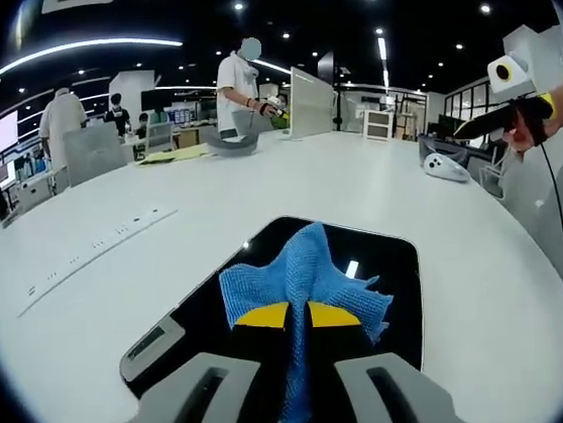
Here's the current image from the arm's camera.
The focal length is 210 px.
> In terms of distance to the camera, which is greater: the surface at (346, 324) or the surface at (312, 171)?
the surface at (312, 171)
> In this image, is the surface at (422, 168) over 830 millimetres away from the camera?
nope
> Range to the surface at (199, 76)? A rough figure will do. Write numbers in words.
four thousand nine hundred thirty-eight millimetres
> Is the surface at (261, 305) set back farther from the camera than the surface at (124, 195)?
nope
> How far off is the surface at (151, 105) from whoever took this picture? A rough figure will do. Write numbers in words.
two thousand nine hundred twenty-eight millimetres
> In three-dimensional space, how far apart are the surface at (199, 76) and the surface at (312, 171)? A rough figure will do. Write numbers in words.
six thousand three hundred ninety-three millimetres
